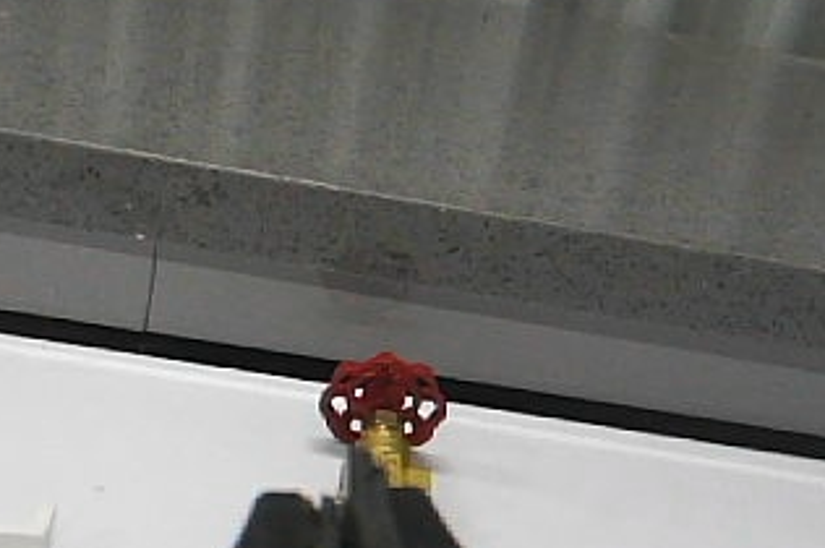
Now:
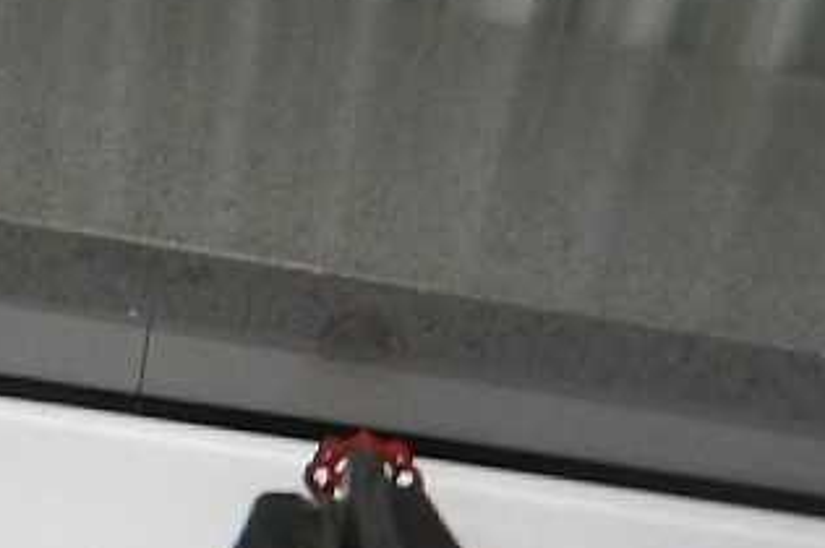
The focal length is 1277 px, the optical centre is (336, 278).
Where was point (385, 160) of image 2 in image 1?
[397, 103]
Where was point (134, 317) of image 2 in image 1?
[141, 242]
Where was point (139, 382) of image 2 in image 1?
[145, 317]
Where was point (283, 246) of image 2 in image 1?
[296, 168]
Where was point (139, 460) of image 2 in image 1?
[145, 390]
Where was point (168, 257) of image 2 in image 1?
[176, 175]
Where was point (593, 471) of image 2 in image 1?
[619, 411]
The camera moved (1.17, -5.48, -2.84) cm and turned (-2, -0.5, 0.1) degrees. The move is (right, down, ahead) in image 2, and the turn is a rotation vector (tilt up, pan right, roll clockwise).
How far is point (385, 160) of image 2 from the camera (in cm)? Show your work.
In image 1: (397, 103)
Lens distortion: small
Corrected for the turn = (397, 103) rotated by (2, 0.5, -0.1) degrees = (408, 57)
Disparity in y = 57 - 160 = -103 px
Pixels from centre = 57 - 278 = -221 px
Depth = (focal length × move down - pixels from centre × move ahead) / disparity = (1277 × (-5.48) - (-221) × (-2.84)) / (-103) = (-6997.96 - 627.64) / (-103) = -7625.6 / (-103) = 74.0 cm
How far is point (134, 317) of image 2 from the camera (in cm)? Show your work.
In image 1: (141, 242)
Lens distortion: small
Corrected for the turn = (141, 242) rotated by (2, 0.5, -0.1) degrees = (152, 198)
Disparity in y = 198 - 317 = -119 px
Pixels from centre = 198 - 278 = -80 px
Depth = (focal length × move down - pixels from centre × move ahead) / disparity = (1277 × (-5.48) - (-80) × (-2.84)) / (-119) = (-6997.96 - 227.2) / (-119) = -7225.16 / (-119) = 60.7 cm
